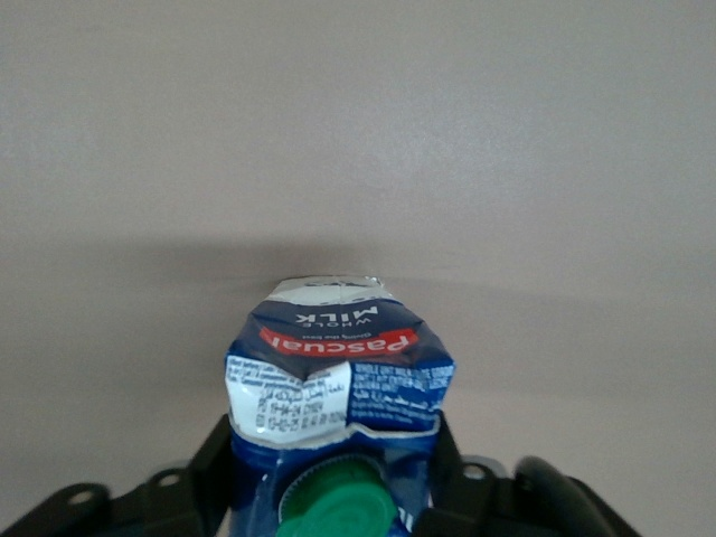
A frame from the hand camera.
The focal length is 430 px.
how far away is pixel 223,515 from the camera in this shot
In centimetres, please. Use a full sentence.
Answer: Pixel 223,515 sits 13.0 cm from the camera.
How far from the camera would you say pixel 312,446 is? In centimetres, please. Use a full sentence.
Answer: Looking through the camera, pixel 312,446 is about 11.6 cm away.
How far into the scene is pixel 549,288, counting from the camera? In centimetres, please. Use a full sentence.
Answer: Seen from the camera, pixel 549,288 lies at a depth of 31.9 cm.
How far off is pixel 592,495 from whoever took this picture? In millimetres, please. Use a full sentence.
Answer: Pixel 592,495 is at a depth of 104 mm.
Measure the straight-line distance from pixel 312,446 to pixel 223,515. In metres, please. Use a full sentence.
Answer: A straight line from pixel 312,446 to pixel 223,515 would be 0.042 m long.
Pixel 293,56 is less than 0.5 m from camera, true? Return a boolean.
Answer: true
